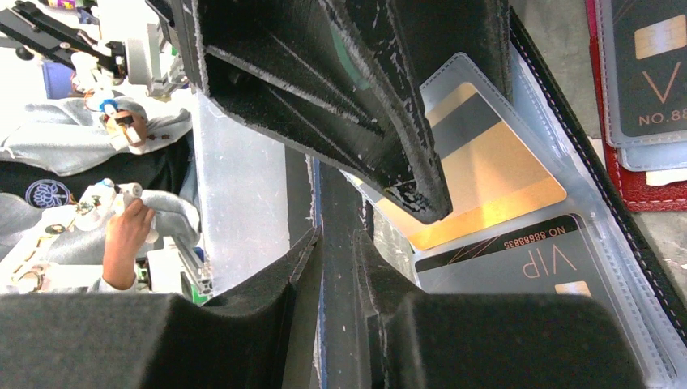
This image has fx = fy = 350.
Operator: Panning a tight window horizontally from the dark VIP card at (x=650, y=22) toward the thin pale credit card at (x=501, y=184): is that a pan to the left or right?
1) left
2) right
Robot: 1)
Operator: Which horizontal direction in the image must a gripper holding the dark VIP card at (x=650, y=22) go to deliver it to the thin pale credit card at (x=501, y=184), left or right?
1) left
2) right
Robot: 1)
